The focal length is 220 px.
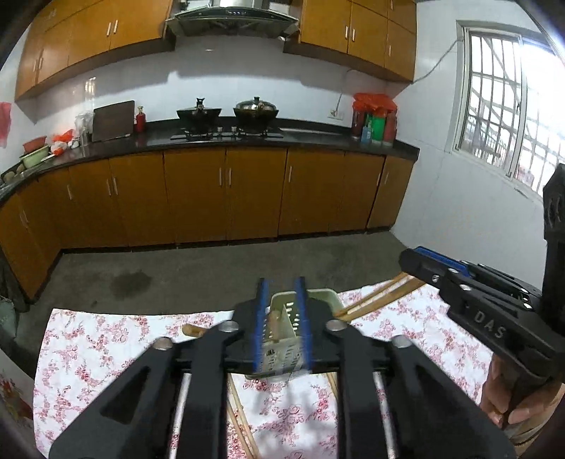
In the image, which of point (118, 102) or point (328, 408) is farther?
point (118, 102)

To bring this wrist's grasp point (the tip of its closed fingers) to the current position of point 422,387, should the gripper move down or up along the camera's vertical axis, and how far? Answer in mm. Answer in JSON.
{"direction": "down", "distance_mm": 16}

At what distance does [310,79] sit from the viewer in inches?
61.86

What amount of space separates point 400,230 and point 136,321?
84.14 inches

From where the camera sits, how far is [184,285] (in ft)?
3.993

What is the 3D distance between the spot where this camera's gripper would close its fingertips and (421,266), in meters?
0.101

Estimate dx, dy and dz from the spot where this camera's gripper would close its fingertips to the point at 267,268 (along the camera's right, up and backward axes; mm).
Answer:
(-93, -223, -1309)

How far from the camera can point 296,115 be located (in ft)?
5.675

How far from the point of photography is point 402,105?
1.612 metres

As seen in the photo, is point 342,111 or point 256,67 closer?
point 256,67

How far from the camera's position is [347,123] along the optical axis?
1876 millimetres

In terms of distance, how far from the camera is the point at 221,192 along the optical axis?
134.4 cm

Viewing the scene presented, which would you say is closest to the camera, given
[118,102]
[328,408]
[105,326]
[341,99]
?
[328,408]

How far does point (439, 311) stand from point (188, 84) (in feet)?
6.592

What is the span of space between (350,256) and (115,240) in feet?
5.951

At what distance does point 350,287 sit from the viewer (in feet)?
4.416

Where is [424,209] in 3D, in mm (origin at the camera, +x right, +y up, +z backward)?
(1234, 174, -1582)

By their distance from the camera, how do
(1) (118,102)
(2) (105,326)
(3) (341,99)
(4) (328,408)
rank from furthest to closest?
(3) (341,99) → (1) (118,102) → (2) (105,326) → (4) (328,408)

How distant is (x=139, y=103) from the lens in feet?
4.183

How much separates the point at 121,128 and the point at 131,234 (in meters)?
0.889

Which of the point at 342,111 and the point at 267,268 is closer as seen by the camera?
the point at 267,268

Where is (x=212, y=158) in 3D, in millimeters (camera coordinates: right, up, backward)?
(-417, 428, -1211)

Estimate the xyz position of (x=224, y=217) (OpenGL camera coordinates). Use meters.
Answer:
(-0.393, 0.083, -1.450)

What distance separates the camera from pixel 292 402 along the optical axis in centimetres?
25.9

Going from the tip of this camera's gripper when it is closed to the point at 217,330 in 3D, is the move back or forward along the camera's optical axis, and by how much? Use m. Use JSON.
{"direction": "back", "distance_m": 0.058}

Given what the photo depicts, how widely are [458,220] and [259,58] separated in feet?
6.655

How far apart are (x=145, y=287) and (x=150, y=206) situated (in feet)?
1.722
